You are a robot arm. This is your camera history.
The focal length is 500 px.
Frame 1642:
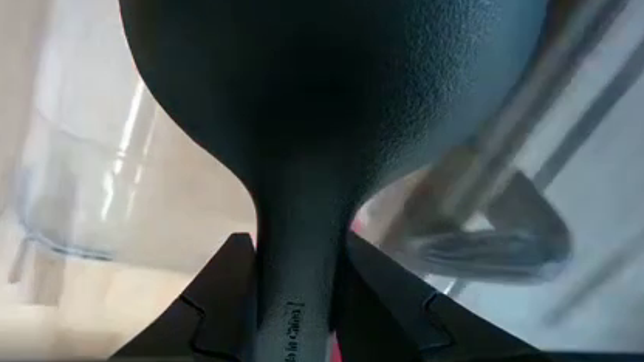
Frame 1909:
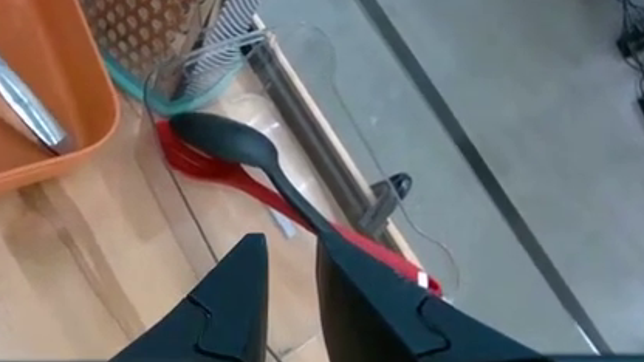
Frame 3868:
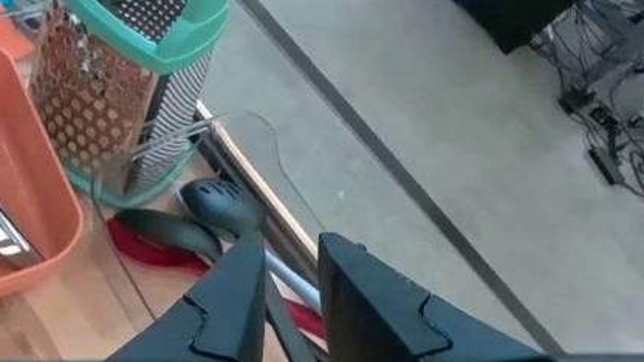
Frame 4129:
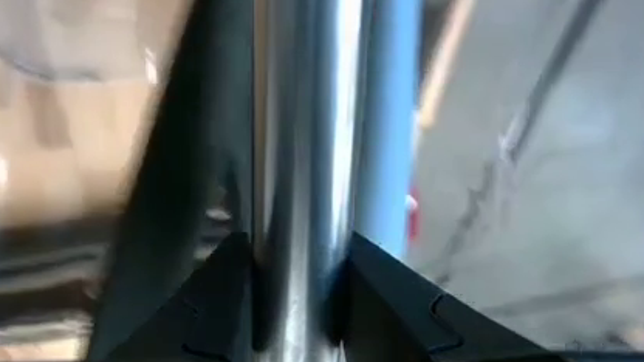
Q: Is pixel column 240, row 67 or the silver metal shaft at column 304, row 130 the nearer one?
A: the silver metal shaft at column 304, row 130
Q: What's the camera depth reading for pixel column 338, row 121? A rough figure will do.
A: around 8 cm
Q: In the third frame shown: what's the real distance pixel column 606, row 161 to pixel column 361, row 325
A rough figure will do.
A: around 278 cm
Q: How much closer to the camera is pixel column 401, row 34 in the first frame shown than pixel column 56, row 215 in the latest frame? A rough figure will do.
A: 16 cm
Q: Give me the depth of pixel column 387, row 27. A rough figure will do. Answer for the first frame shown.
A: around 8 cm
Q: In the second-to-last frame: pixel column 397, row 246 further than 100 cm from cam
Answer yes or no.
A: yes
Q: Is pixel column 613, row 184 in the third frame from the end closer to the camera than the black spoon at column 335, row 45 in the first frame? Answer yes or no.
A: no
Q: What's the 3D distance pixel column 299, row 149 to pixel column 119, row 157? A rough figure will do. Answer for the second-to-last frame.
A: around 133 cm
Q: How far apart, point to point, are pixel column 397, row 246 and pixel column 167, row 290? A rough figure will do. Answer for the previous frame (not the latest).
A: around 135 cm
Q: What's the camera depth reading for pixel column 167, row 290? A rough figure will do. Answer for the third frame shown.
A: around 44 cm
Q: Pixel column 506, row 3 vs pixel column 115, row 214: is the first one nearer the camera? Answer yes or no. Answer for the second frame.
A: no
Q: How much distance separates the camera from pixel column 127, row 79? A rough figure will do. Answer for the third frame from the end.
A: around 42 cm
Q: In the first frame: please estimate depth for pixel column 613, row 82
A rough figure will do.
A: around 23 cm
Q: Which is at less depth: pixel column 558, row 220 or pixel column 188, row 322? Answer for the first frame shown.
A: pixel column 188, row 322
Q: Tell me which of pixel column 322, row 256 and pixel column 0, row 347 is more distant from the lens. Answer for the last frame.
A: pixel column 0, row 347
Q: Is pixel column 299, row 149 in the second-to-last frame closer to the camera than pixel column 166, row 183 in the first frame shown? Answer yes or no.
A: no
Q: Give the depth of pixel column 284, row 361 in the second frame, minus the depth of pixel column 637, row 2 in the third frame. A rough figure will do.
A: -196 cm
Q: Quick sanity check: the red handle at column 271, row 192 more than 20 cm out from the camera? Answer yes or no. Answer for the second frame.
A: yes
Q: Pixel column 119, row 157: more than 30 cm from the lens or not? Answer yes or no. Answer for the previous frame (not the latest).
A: yes
